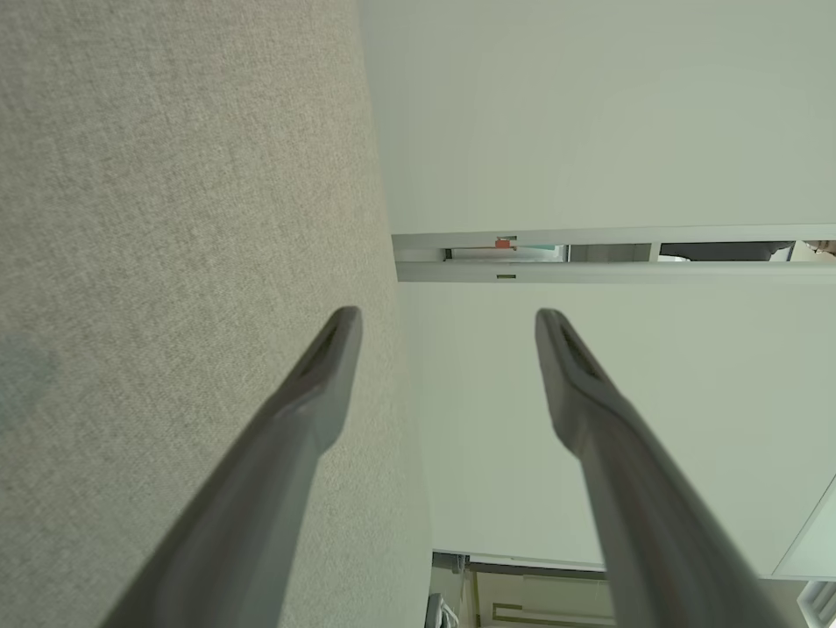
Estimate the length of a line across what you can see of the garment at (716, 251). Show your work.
Physical size ≈ 19.2 cm
Opposite edges: (660, 251), (776, 251)
Size in the image = 776 - 660 = 116 px
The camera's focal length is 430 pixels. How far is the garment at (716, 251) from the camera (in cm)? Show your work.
Distance = focal length * physical size / size in the image = 430 * 19.2 / 116 = 71.2 cm
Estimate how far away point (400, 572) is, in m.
0.461
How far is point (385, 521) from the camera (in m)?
0.401
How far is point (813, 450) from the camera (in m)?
0.900
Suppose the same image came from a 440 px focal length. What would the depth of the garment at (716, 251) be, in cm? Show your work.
Distance = focal length * physical size / size in the image = 440 * 19.2 / 116 = 72.8 cm
